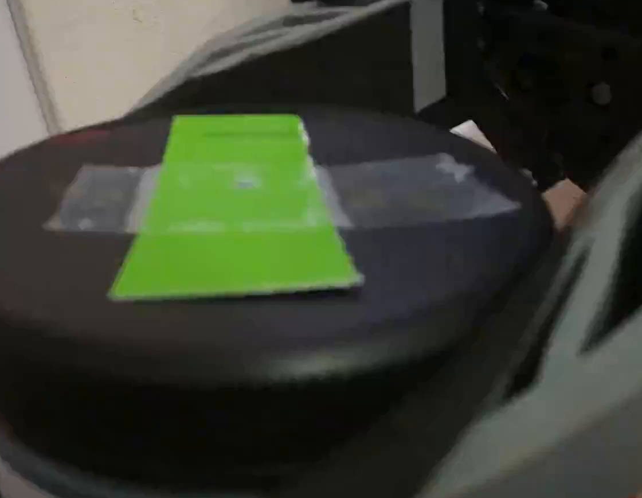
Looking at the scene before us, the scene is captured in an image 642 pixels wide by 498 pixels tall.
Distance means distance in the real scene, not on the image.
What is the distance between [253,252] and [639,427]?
0.036 metres

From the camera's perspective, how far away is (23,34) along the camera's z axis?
31.35 inches

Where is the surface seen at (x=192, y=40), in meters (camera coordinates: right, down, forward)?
(-0.193, -0.325, 0.855)

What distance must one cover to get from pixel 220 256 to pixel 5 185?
0.031 meters

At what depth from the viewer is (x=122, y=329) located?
4.3cm

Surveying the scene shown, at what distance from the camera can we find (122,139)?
0.246ft

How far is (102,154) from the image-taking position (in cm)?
7.1

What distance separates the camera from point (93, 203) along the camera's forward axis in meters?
0.059

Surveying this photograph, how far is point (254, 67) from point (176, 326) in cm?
6.9

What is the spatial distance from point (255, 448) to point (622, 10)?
106 millimetres

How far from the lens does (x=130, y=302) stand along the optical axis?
4.6 cm

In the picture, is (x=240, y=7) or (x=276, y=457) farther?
(x=240, y=7)

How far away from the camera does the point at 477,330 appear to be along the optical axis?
1.88 inches

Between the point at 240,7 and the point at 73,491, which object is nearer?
the point at 73,491

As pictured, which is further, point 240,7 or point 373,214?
point 240,7

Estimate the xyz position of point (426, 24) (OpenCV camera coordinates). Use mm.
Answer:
(20, -42, 107)

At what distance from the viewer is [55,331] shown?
1.64 inches

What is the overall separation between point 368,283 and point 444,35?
0.079 metres

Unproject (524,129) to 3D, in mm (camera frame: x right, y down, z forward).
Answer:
(48, -28, 134)

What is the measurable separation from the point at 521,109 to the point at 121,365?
11.7cm

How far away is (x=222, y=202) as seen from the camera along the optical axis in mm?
62
